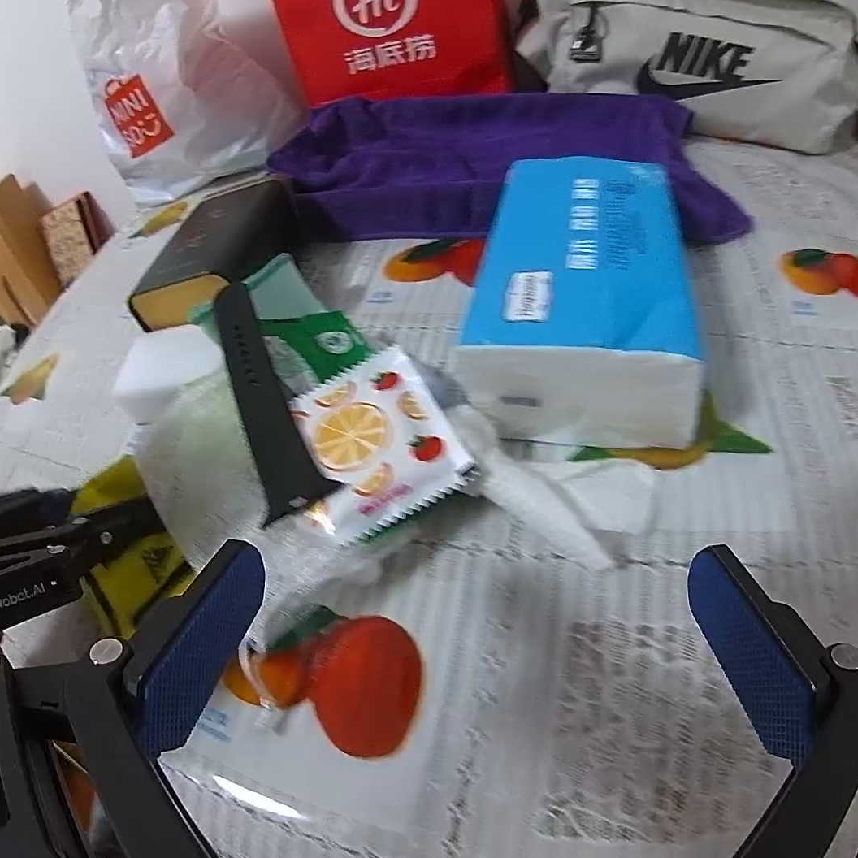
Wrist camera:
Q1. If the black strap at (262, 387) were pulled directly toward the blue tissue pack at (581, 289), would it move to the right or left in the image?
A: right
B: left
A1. A

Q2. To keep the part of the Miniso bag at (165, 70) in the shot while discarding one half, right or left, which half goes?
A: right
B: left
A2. A

